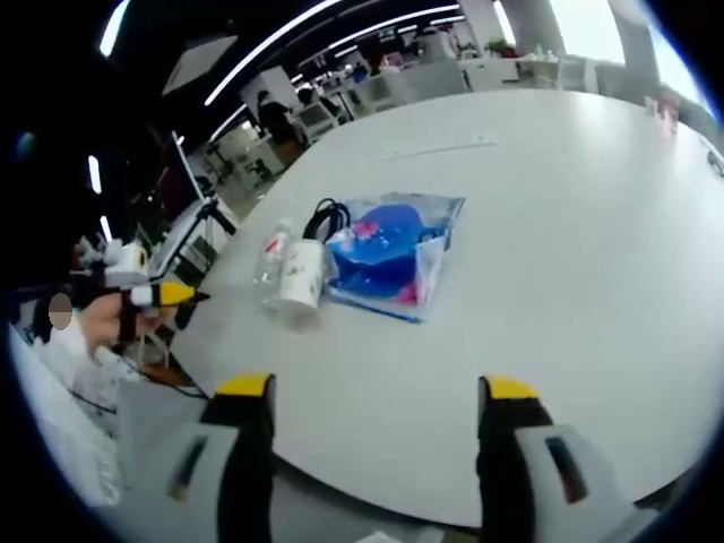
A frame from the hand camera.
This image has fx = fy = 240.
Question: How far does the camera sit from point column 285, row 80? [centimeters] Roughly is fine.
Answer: About 413 cm.

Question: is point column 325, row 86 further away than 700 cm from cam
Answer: no

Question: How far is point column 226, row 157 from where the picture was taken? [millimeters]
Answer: Roughly 4404 mm.

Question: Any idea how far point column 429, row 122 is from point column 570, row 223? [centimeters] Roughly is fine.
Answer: It's about 54 cm.

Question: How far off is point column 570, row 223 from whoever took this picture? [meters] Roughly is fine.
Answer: Depth: 0.21 m.

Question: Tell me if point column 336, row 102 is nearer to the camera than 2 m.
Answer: no

